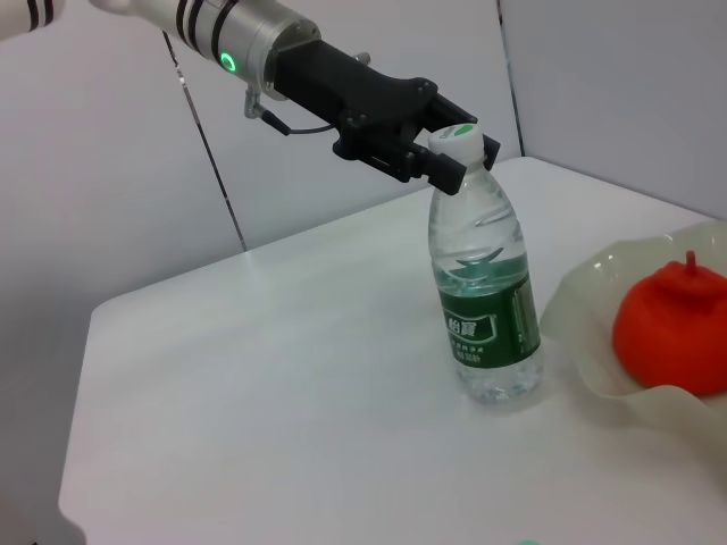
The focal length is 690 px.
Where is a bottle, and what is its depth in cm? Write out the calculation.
Position in the image: (475, 235)
Endpoints: (456, 127), (504, 399)
Size in the image = √((504 − 456)² + (399 − 127)²) = 276 px
True size ≈ 18.0 cm
Distance = focal length × true size / size in the image = 690 × 18.0 / 276 = 45.0 cm
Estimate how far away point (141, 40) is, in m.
0.76
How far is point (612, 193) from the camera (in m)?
0.75
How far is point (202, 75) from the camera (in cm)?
79.6
